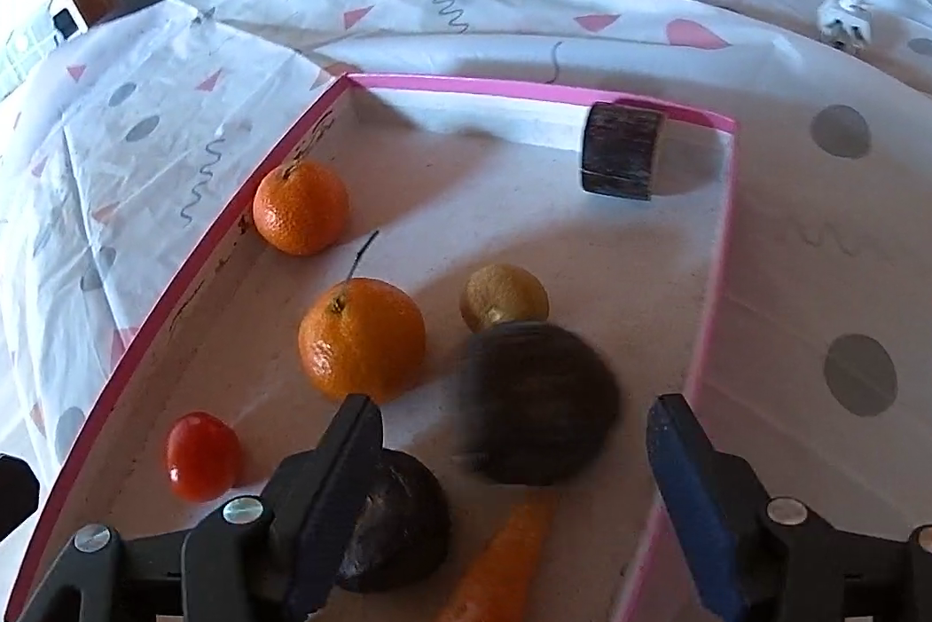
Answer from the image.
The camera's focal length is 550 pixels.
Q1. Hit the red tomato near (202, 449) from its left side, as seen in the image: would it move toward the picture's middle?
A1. Yes.

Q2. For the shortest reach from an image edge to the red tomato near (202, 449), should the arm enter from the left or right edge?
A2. Left.

